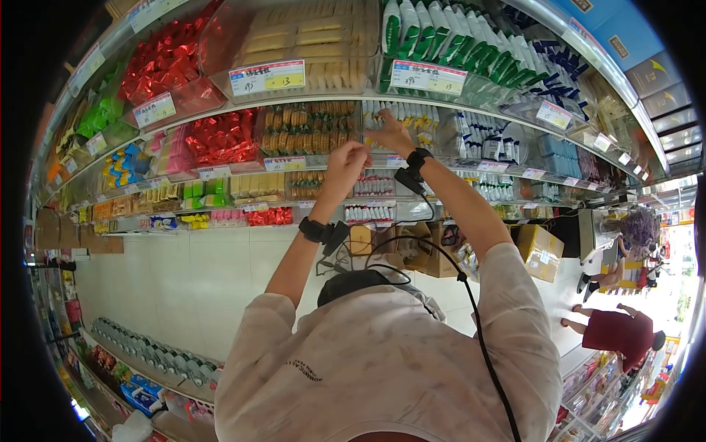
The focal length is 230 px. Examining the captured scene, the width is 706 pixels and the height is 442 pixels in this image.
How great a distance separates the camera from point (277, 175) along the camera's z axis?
2.657ft

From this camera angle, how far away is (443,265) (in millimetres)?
1156

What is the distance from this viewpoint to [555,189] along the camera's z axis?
98.7 cm

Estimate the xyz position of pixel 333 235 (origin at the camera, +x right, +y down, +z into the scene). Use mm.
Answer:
(-68, 17, 433)

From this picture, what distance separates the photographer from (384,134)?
479 millimetres

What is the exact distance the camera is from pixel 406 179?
18.39 inches

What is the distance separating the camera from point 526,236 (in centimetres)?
118.6

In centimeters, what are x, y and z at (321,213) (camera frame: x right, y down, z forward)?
(-8.5, -2.3, 39.9)

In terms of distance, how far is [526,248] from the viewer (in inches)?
44.80

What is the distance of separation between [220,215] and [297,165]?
2.503ft

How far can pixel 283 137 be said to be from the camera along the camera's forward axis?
482mm

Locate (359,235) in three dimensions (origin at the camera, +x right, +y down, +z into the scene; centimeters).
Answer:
(-5.2, 5.0, 124.6)

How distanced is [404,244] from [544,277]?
3.369 feet

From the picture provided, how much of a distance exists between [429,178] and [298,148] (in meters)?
0.312

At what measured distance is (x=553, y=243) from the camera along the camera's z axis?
1157mm

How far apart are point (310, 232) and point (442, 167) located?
275 mm

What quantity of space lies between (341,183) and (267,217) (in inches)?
29.62
